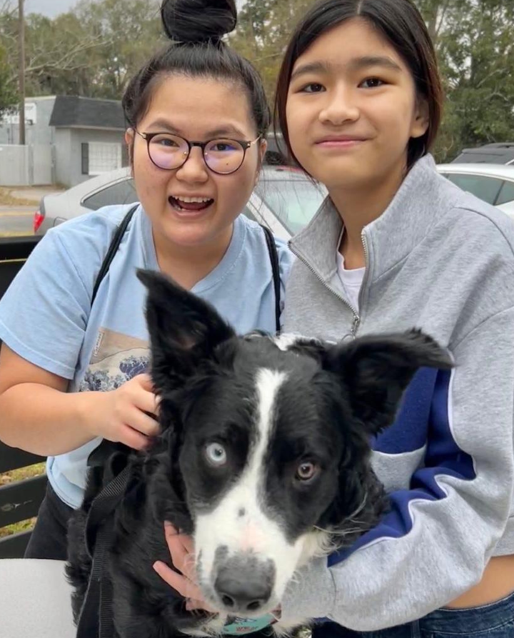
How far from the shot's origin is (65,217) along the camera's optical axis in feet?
19.5

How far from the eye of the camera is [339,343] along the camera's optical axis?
1.49 meters

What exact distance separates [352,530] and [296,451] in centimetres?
27

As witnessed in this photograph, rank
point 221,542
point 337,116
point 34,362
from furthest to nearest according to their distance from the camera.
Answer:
1. point 34,362
2. point 337,116
3. point 221,542

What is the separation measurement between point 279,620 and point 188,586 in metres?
0.25

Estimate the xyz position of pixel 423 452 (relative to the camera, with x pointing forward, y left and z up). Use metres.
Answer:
(1.43, -0.37, -0.30)

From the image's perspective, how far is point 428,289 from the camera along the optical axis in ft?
4.52

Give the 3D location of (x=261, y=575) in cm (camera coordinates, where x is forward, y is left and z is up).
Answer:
(118, -1, -47)

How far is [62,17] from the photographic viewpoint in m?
40.2

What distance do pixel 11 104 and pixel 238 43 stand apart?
14121 mm

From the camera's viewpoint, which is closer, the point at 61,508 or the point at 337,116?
the point at 337,116

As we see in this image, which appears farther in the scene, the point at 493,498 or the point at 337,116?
the point at 337,116

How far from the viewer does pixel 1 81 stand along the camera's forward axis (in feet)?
85.1

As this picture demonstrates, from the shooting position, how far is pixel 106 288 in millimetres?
1816

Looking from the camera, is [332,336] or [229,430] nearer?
[229,430]

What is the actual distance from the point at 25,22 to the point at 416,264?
42.7m

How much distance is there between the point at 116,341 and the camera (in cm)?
182

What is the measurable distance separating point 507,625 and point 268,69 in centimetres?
1014

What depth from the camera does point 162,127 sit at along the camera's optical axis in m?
1.77

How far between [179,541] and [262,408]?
1.26 ft

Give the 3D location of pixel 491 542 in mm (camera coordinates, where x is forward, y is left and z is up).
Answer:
(1266, -467, -445)

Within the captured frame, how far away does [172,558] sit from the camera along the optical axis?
1.47 metres

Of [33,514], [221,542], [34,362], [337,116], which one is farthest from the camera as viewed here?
[33,514]
